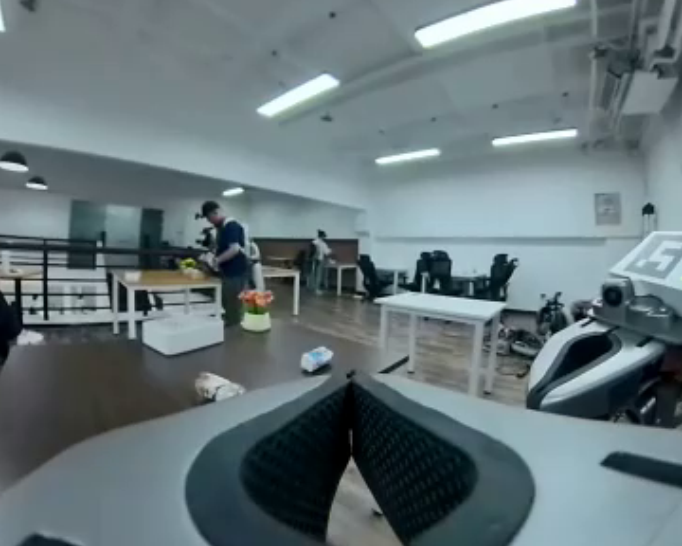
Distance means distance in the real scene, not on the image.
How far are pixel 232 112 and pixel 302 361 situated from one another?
14.917ft

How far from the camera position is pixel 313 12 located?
93.61 inches

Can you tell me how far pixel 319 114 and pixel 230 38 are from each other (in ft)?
6.63

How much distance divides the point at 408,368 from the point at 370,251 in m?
4.43

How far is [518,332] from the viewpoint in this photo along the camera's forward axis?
3371 millimetres

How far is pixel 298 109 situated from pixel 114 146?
2828 millimetres

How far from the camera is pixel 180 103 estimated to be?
342.8cm

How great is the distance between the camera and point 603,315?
20.2cm

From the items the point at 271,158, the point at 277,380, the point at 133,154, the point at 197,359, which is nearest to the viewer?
the point at 277,380

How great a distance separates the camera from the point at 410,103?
3.98 meters

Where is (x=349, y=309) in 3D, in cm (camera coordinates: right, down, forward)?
(16.1, 70.0, 543.3)

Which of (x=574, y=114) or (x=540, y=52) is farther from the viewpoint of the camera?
(x=574, y=114)

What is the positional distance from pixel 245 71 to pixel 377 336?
4183mm

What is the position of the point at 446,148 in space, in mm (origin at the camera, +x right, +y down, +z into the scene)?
(2093, -2425, 5154)

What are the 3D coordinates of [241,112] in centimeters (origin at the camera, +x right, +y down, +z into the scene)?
(-166.4, -261.0, 415.8)

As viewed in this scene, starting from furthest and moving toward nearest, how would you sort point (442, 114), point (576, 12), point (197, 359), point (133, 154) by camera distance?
point (442, 114) → point (133, 154) → point (576, 12) → point (197, 359)

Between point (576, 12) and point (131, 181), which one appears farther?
point (131, 181)

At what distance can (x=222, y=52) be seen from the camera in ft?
9.72

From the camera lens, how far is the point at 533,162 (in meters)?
4.50

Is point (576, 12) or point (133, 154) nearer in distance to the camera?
point (576, 12)

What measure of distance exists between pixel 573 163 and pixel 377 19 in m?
4.21

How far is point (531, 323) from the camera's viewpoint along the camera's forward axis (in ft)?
14.09

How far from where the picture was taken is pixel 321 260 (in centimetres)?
654.9
